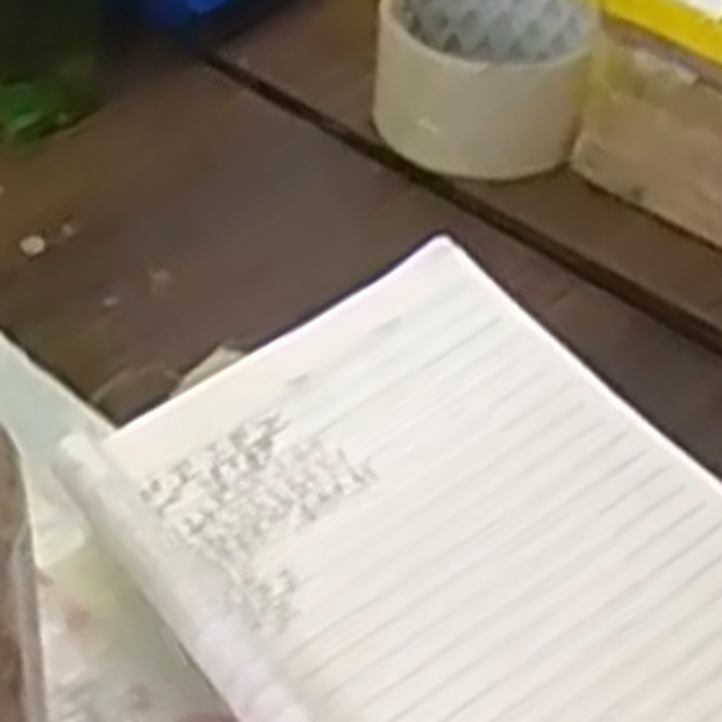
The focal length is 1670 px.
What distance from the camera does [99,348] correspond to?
55.5 cm

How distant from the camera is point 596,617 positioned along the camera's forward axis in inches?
17.19

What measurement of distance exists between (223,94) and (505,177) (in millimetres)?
123

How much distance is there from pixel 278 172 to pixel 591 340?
0.138 metres

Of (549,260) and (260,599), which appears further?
(549,260)

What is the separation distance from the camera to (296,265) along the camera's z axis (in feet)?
1.928

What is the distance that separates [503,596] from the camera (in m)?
0.442

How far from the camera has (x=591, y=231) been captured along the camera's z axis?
601 millimetres

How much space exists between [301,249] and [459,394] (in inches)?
5.29

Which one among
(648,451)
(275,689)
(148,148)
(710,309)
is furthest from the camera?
(148,148)

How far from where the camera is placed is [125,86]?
2.180 ft

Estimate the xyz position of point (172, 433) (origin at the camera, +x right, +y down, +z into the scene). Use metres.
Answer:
(-0.053, 0.021, 0.475)

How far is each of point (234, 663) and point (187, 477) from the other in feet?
0.215

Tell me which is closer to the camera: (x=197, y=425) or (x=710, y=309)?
(x=197, y=425)

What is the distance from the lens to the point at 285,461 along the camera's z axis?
471 millimetres

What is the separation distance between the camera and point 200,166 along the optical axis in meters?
0.630

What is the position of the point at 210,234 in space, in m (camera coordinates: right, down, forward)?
(-0.053, -0.045, 0.603)

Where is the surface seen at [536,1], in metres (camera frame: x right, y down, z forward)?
(0.069, -0.140, 0.657)

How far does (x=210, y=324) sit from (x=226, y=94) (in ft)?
0.461

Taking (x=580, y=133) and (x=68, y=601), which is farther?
(x=580, y=133)

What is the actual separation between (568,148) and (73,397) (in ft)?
0.679

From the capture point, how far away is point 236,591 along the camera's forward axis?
1.421 ft

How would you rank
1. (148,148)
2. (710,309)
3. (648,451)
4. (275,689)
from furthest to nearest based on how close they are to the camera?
(148,148), (710,309), (648,451), (275,689)
